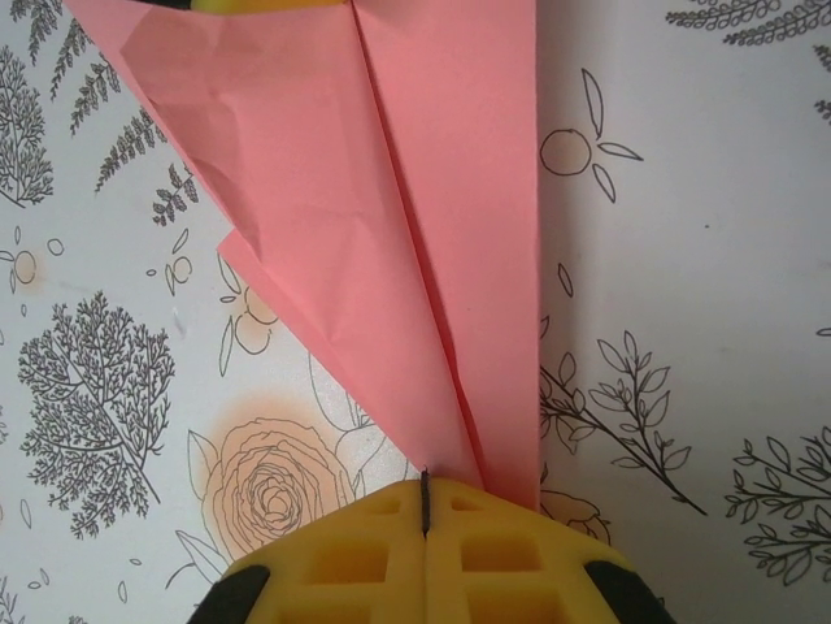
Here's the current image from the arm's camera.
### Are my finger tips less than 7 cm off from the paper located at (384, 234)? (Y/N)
Y.

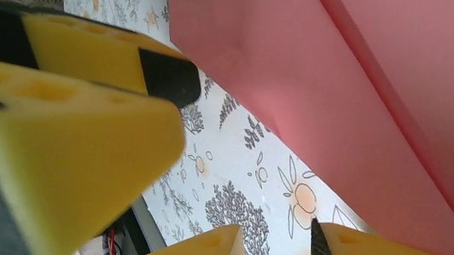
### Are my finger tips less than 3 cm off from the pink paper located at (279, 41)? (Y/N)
N.

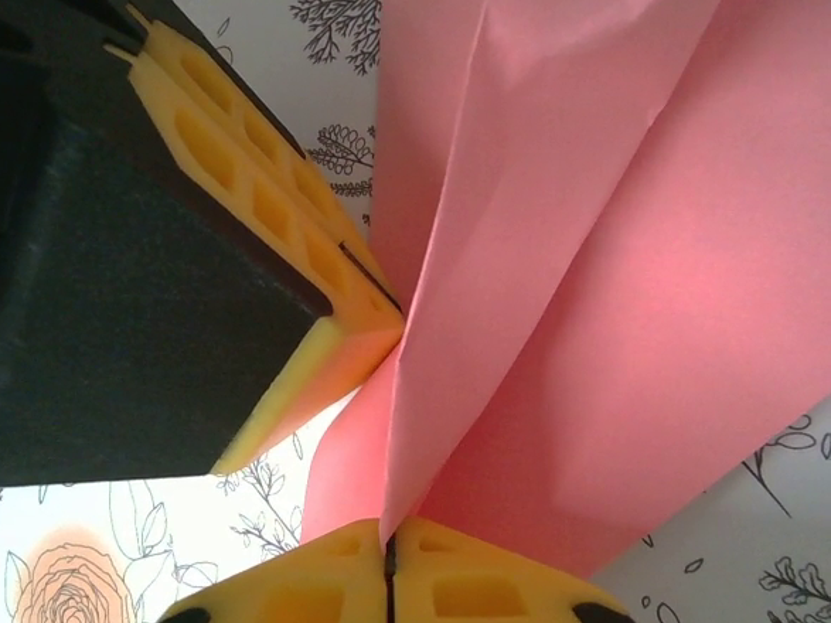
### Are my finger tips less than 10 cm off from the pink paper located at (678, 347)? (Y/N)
Y.

